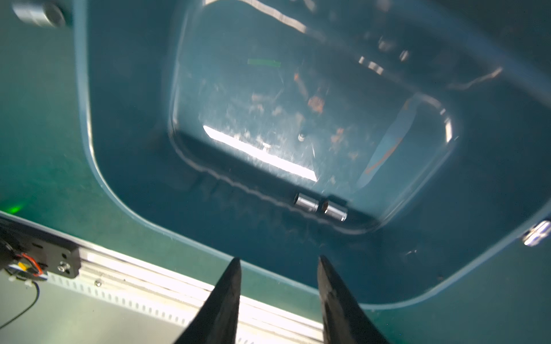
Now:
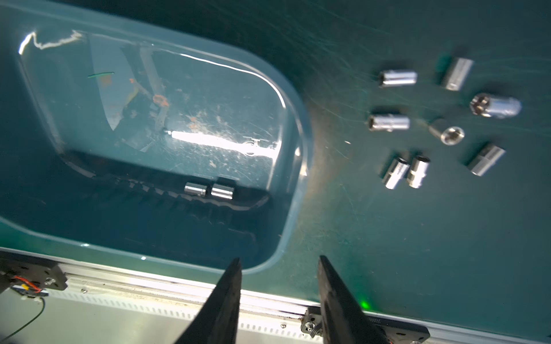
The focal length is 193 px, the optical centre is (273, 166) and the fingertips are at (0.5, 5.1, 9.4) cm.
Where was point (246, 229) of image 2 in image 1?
[338, 253]
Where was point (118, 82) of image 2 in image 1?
[279, 74]
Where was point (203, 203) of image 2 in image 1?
[303, 217]
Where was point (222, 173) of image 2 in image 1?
[338, 191]
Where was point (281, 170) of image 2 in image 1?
[416, 204]
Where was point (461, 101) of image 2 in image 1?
out of view
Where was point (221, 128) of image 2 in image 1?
[364, 147]
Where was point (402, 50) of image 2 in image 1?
out of view
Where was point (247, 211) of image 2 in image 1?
[348, 235]
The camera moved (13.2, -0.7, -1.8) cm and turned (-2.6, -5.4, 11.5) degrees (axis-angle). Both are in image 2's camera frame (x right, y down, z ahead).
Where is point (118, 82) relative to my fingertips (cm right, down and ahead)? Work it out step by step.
Same point in image 1: (279, 74)
Lens distortion: small
Corrected for the turn = (279, 74) rotated by (2.6, 5.4, -11.5) degrees = (278, 62)
Parallax in x = 278 − 118 = 160 px
Pixels from centre = 278 − 273 = 5 px
Depth = (focal length × move right − pixels from centre × move ahead) ÷ parallax = (193 × 13.2 − 5 × (-1.8)) ÷ 160 = (2547.6 − (-9)) ÷ 160 = 2556.6 ÷ 160 = 16.0 cm
Right of the camera ≈ -12.9 cm
Down from the camera ≈ -6.5 cm
From the fingertips = (right, down, depth) − fingertips = (-12.9, -6.5, 16.0) − (0.5, 5.1, 9.4) = (-13.4, -11.6, 6.6) cm
Between the fingers? no
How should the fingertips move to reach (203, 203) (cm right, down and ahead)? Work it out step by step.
Same point in image 1: (303, 217)
Lens distortion: small
Corrected for the turn = (303, 217) rotated by (2.6, 5.4, -11.5) degrees = (330, 200)
Parallax in x = 330 − 203 = 127 px
Pixels from centre = 330 − 273 = 57 px
Depth = (focal length × move right − pixels from centre × move ahead) ÷ parallax = (193 × 13.2 − 57 × (-1.8)) ÷ 127 = (2547.6 − (-102.6)) ÷ 127 = 2650.2 ÷ 127 = 20.9 cm
Right of the camera ≈ -7.7 cm
Down from the camera ≈ 3.7 cm
From the fingertips = (right, down, depth) − fingertips = (-7.7, 3.7, 20.9) − (0.5, 5.1, 9.4) = (-8.2, -1.4, 11.5) cm
Between the fingers? no
